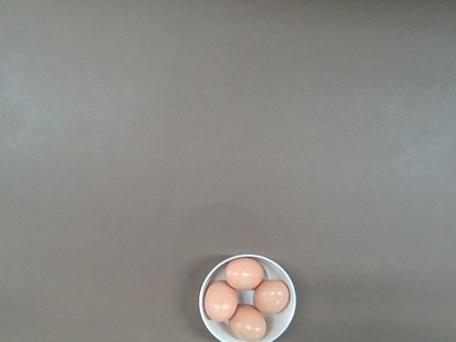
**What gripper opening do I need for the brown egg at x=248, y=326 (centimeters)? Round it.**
I'd say 4 cm.

